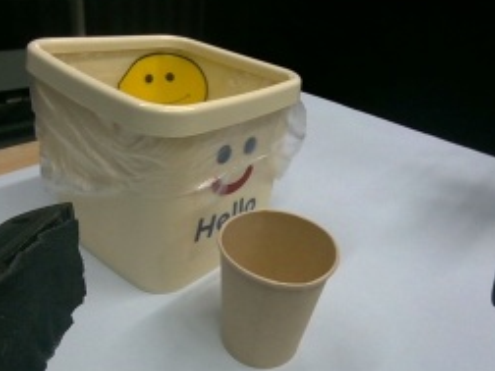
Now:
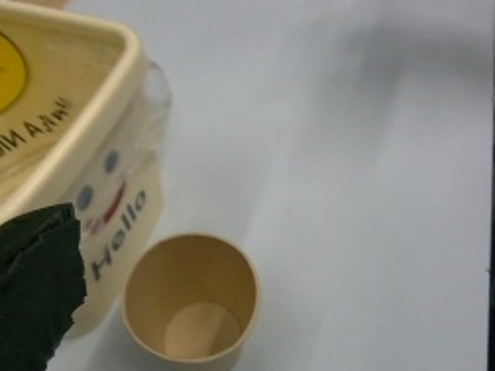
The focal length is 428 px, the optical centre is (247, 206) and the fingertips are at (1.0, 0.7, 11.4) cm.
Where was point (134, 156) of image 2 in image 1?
[268, 151]
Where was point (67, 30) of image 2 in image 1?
[250, 70]
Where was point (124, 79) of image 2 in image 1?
[280, 91]
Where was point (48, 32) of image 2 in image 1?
[235, 71]
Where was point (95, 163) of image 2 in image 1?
[239, 134]
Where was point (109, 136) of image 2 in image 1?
[255, 121]
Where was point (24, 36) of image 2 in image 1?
[216, 74]
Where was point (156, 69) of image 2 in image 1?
[302, 108]
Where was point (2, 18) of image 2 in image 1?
[208, 59]
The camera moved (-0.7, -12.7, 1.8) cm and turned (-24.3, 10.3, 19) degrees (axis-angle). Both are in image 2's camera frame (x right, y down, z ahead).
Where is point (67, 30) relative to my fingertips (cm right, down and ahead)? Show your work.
Match in image 1: (250, 70)
Lens distortion: small
Without the rotation = (250, 70) rotated by (24.3, -10.3, -19) degrees = (67, -159)
Parallax in y = -159 − 30 = -189 px
Pixels from centre = -159 − 206 = -365 px
Depth = (focal length × move down − pixels from centre × move ahead) / parallax = (428 × (-12.7) − (-365) × 1.8) / (-189) = (-5435.6 − (-657)) / (-189) = -4778.6 / (-189) = 25.3 cm
Right of the camera = (x − centre x) × depth / focal length = (67 − 247) × 25.3 / 428 = -10.6 cm
Down from the camera = (y − centre y) × depth / focal length = (30 − 206) × 25.3 / 428 = -10.4 cm
Offset = (right, down, depth) − fingertips = (-10.6, -10.4, 25.3) − (1.0, 0.7, 11.4) = (-11.6, -11.1, 13.9) cm
Between the fingers? no
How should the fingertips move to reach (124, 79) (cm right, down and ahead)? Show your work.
Match in image 1: (280, 91)
Lens distortion: small
Without the rotation = (280, 91) rotated by (24.3, -10.3, -19) degrees = (116, -136)
Parallax in y = -136 − 79 = -215 px
Pixels from centre = -136 − 206 = -342 px
Depth = (focal length × move down − pixels from centre × move ahead) / parallax = (428 × (-12.7) − (-342) × 1.8) / (-215) = (-5435.6 − (-615.6)) / (-215) = -4820 / (-215) = 22.4 cm
Right of the camera = (x − centre x) × depth / focal length = (124 − 247) × 22.4 / 428 = -6.4 cm
Down from the camera = (y − centre y) × depth / focal length = (79 − 206) × 22.4 / 428 = -6.6 cm
Offset = (right, down, depth) − fingertips = (-6.4, -6.6, 22.4) − (1.0, 0.7, 11.4) = (-7.4, -7.3, 11.0) cm
Between the fingers? no
